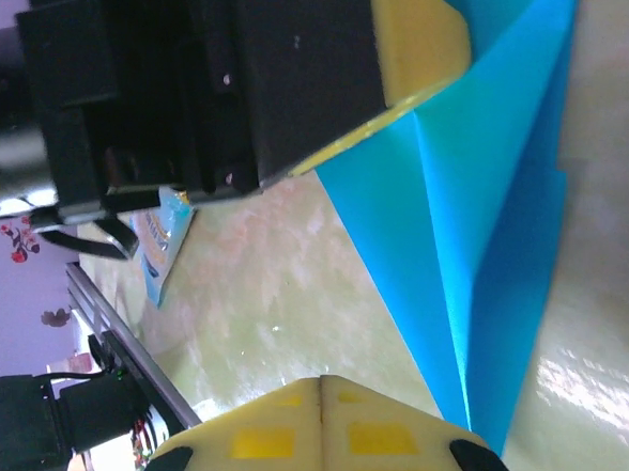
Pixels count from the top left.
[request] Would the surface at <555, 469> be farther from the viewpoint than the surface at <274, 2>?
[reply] Yes
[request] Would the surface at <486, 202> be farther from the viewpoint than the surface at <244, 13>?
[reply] Yes
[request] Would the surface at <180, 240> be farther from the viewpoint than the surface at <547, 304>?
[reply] Yes
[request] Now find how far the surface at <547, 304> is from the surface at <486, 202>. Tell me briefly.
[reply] 3.3 centimetres
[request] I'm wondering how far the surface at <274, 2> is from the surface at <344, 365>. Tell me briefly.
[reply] They're about 14.3 centimetres apart.
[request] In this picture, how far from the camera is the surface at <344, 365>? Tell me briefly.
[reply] That's 18.2 centimetres.
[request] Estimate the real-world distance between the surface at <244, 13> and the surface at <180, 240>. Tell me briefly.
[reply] Around 21.1 centimetres.
